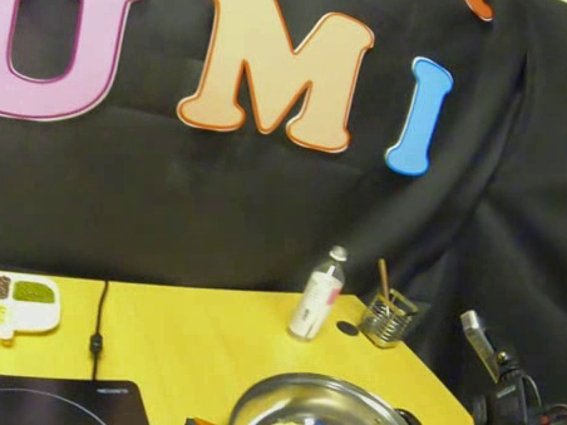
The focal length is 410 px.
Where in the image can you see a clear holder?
(390,317)

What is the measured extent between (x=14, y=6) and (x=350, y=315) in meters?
0.899

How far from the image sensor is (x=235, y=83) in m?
0.619

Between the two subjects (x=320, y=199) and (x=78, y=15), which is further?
(x=320, y=199)

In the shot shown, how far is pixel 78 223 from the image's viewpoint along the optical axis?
58.1cm

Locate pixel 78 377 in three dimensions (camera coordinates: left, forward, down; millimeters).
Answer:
(223, 383, 222)

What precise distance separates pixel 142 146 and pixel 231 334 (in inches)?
14.45

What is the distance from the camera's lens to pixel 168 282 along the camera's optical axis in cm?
69.4

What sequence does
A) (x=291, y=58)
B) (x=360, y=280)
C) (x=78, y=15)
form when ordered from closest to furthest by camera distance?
(x=78, y=15), (x=291, y=58), (x=360, y=280)

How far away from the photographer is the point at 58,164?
540 mm

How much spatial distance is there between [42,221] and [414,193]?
2.489ft

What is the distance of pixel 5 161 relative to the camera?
498mm

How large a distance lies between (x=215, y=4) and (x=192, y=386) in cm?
63.7

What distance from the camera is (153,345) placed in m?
0.511

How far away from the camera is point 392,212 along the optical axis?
861mm

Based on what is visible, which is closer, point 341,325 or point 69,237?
point 69,237

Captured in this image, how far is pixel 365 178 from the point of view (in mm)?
805

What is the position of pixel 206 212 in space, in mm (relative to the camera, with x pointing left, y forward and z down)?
(132, 680, 0)
